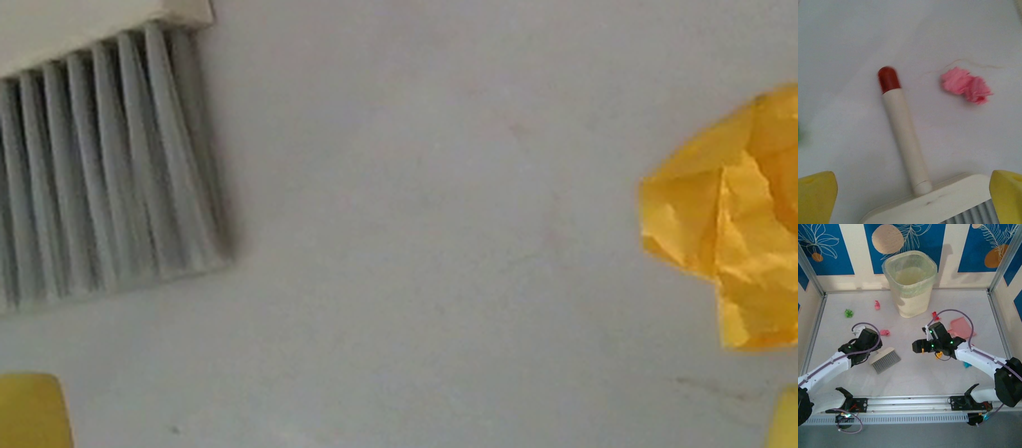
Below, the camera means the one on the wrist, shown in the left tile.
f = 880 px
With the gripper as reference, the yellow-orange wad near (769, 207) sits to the right.
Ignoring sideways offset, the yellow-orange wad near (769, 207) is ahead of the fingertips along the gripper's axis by 2.8 in.
